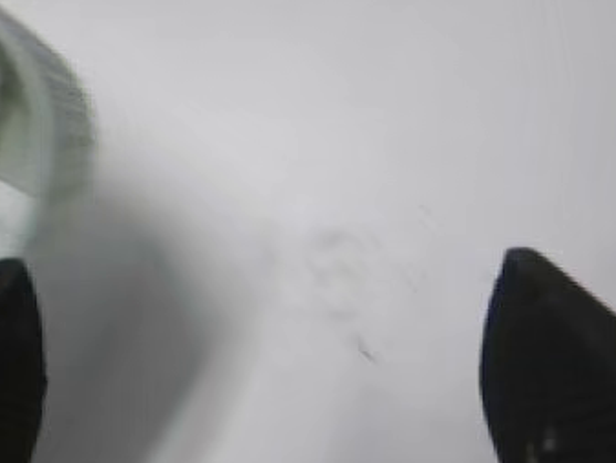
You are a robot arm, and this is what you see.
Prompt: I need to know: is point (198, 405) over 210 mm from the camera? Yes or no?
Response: Yes.

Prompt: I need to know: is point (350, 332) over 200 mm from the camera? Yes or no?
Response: Yes.

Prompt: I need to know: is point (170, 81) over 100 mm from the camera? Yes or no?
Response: Yes.

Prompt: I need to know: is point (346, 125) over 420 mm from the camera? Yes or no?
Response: No.

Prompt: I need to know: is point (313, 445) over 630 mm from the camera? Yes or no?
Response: No.

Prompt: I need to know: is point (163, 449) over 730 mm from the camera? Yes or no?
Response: No.

